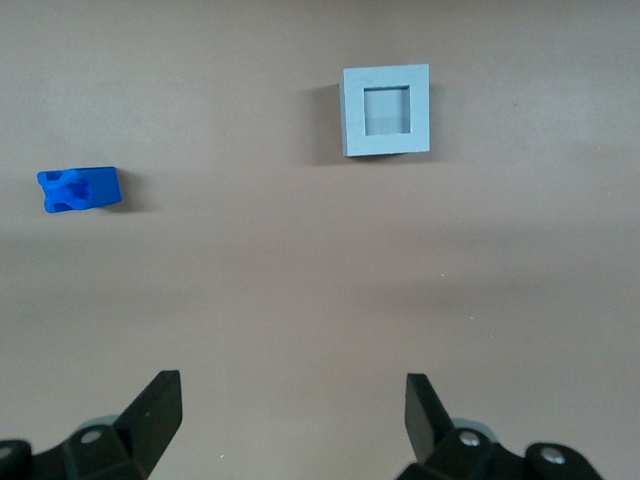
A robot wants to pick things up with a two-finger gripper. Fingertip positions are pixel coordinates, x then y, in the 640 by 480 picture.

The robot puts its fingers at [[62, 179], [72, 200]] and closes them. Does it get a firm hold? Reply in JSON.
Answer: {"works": false, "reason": "too_narrow"}

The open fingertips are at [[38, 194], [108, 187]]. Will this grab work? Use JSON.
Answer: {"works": true}

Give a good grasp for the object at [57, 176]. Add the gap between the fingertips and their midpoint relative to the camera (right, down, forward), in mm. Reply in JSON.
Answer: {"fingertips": [[60, 154], [82, 223]], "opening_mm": 80, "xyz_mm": [-288, -58, 436]}

